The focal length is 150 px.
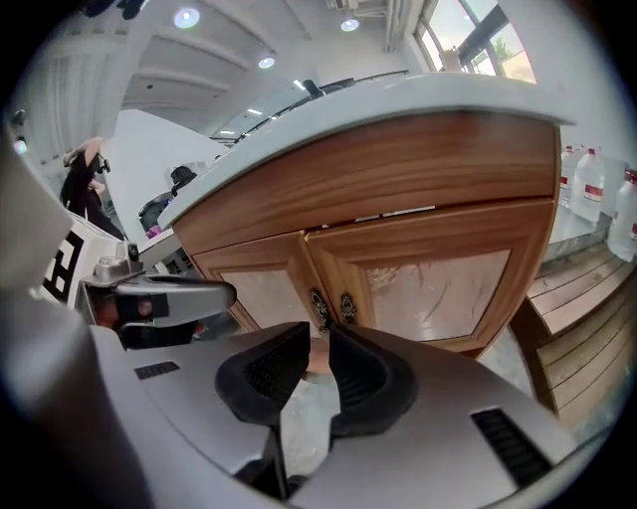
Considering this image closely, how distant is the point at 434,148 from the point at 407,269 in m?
0.105

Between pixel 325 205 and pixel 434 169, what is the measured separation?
0.313 ft

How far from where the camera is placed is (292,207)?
0.478 feet

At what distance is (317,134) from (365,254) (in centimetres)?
11.3

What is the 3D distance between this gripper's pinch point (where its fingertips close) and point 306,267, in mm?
77

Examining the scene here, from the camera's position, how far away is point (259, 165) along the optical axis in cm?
12.7

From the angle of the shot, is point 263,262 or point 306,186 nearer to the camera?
point 306,186

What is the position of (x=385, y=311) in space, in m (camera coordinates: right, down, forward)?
(0.071, 0.070, 0.151)

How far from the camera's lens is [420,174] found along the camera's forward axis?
9.7 cm

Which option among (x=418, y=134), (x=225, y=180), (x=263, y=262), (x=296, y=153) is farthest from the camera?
(x=263, y=262)

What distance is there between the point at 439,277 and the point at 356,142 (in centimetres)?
14.3

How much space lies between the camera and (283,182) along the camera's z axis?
13.3 centimetres

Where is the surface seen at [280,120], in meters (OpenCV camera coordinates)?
(-0.031, -0.099, 0.093)

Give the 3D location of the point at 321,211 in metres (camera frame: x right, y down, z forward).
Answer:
(0.001, -0.035, 0.139)

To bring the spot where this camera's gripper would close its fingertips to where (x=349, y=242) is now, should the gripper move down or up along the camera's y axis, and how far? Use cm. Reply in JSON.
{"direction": "up", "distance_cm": 5.9}

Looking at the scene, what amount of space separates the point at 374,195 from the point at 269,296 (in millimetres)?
218

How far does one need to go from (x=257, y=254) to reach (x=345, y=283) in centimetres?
12.6

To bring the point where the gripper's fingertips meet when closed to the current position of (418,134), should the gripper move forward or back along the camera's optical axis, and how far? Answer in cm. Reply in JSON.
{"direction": "back", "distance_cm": 2.4}

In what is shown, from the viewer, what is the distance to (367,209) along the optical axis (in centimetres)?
12.5

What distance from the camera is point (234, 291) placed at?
5.05 inches

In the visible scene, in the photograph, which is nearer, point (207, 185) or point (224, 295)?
point (224, 295)

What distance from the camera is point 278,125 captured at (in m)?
0.094

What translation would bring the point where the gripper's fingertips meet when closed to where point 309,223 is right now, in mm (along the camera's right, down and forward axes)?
(-5, -79, 43)

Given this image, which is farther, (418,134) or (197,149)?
(197,149)

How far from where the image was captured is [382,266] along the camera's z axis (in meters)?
0.138

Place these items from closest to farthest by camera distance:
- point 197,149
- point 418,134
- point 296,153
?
1. point 418,134
2. point 296,153
3. point 197,149

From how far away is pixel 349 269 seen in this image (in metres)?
0.143
